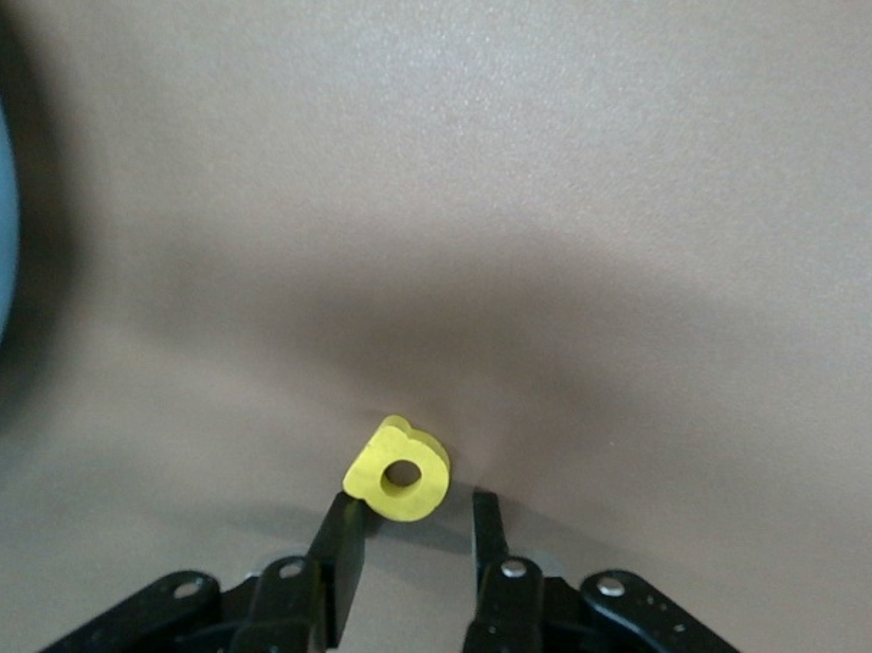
Input: Looking through the wrist camera, do I go up or down to face the blue plate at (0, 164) head-on?
Output: up
Input: I want to know how far the blue plate is from the camera.
Output: 11.5 cm
Input: Which way is the blue plate from the gripper, left or right?
Output: left
